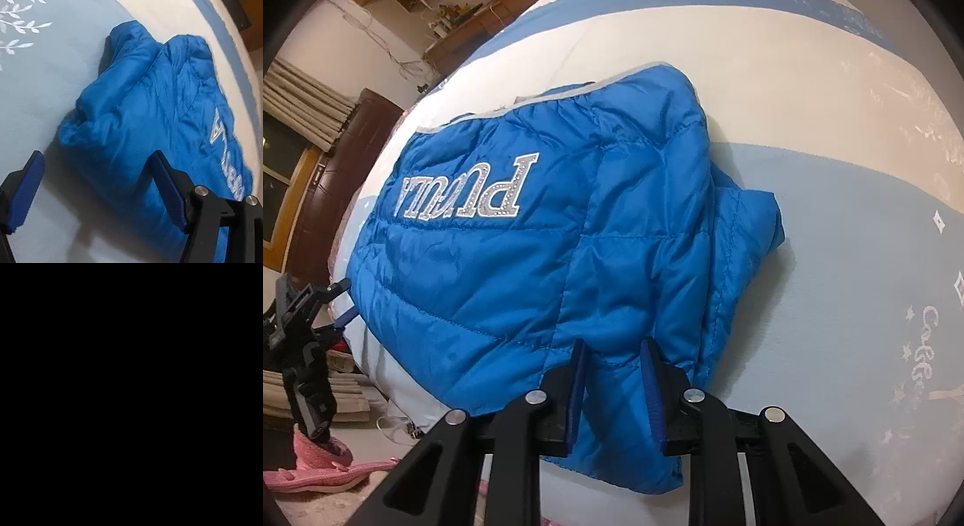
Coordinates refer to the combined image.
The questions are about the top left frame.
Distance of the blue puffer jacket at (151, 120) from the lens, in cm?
13.5 cm
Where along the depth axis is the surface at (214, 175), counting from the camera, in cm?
23.3 cm
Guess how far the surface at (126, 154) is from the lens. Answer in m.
0.118 m
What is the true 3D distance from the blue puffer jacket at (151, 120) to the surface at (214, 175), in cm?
15.5 cm
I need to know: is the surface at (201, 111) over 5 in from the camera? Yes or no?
Yes
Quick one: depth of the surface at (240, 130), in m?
0.464 m
